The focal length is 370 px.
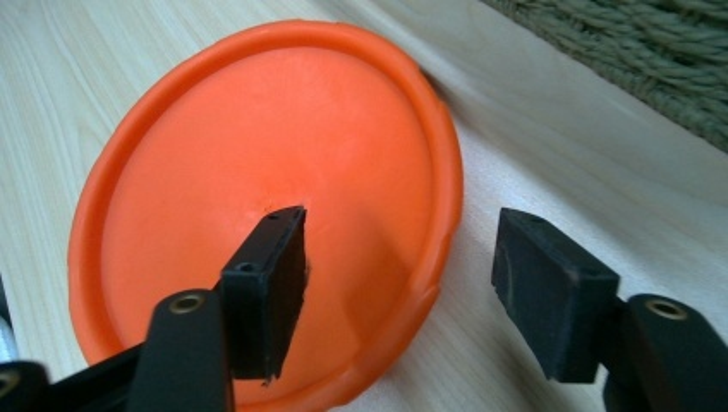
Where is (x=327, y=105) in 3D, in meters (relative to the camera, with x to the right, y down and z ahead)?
(-0.014, -0.039, 0.146)

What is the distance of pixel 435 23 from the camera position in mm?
152

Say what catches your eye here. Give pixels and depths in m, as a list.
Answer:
- plate (258, 172): 0.149 m

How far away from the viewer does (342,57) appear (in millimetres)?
147

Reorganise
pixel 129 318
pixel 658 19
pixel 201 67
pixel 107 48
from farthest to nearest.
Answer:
pixel 107 48 > pixel 201 67 > pixel 129 318 > pixel 658 19

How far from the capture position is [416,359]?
11.5 cm

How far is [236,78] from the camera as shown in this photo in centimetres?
16.2

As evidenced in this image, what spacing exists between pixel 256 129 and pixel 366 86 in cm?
4.9

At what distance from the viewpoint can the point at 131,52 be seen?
21.3cm

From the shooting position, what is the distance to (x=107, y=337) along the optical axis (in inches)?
5.07

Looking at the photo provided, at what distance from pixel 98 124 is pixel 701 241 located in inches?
10.31

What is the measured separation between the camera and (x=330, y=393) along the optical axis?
10.0 centimetres

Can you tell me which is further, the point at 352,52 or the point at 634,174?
the point at 352,52

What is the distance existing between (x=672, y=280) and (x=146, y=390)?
125mm

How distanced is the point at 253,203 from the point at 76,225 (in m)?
0.070

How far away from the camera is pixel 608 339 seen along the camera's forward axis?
66mm

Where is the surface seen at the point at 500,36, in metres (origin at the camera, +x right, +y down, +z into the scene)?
(0.052, -0.064, 0.142)

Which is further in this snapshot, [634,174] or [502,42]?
[502,42]
